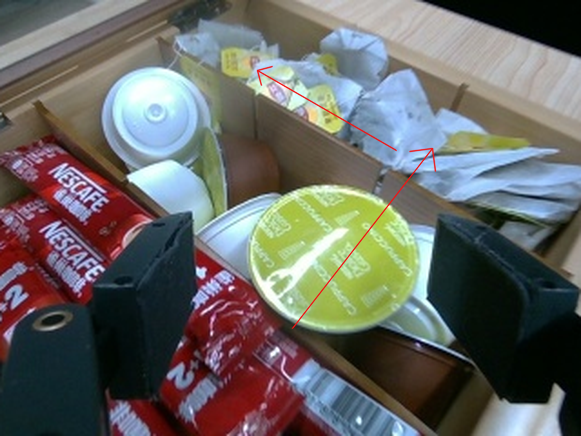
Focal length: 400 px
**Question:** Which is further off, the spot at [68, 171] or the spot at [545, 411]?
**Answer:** The spot at [68, 171], it's more distant.

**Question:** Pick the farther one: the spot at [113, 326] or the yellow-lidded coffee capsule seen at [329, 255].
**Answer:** The yellow-lidded coffee capsule seen at [329, 255] is the more distant one.

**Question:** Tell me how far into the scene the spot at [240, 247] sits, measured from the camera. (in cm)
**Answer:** The camera is 15.9cm from the spot at [240, 247].

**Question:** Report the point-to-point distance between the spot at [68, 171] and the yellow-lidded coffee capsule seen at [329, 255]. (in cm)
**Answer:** approx 11.1cm

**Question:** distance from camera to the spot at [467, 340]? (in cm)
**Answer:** The depth is 7.9cm.

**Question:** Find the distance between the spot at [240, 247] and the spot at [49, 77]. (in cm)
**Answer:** Around 11.8cm, point to point.

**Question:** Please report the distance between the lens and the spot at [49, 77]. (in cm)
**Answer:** It's about 17.4cm away.

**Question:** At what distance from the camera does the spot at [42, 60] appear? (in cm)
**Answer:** Roughly 17.2cm from the viewpoint.

